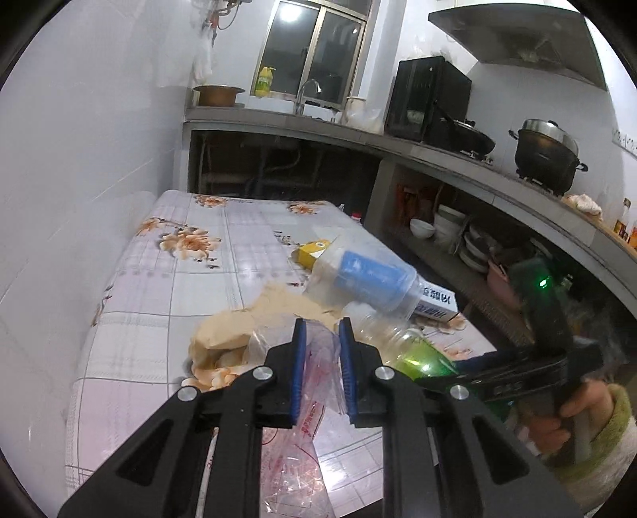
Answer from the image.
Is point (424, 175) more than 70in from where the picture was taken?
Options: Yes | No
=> No
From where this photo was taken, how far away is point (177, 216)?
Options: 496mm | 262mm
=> 496mm
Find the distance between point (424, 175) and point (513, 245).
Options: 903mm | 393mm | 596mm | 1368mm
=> 596mm
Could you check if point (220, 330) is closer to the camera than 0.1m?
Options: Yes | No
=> No
